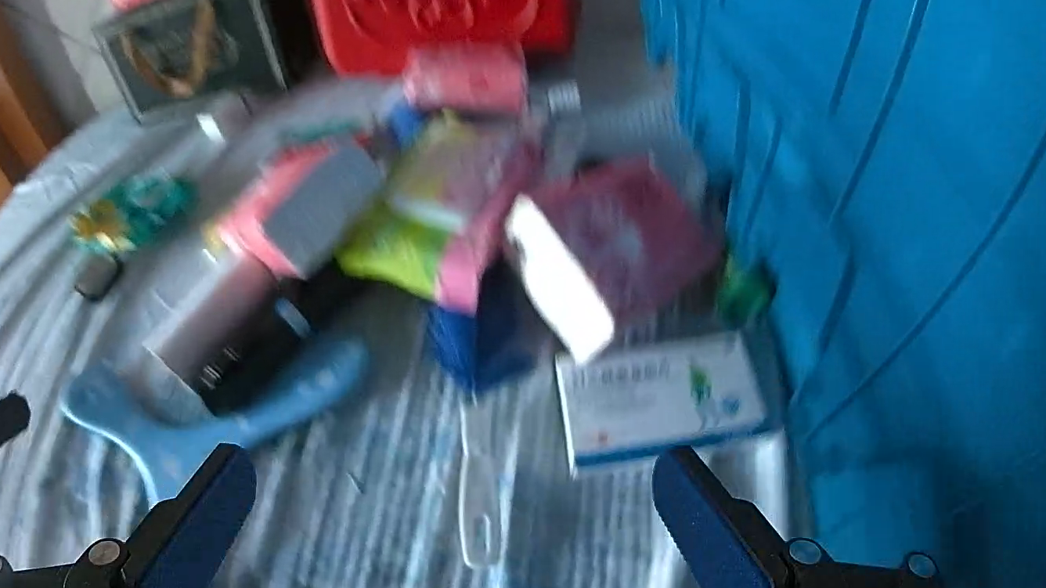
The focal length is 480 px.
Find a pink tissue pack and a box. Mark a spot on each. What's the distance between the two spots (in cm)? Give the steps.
Pink tissue pack: at (605, 244), depth ≈ 27.1 cm
Box: at (636, 403), depth ≈ 26.7 cm
Difference across the image ≈ 9.5 cm
Depth difference = 27.1 - 26.7 = 0.4 cm
Distance = √(difference across the image² + depth difference²) = √(9.5² + 0.4²) = 9.5 cm
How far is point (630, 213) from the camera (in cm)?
28.5
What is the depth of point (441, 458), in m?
0.275
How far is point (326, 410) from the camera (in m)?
0.303
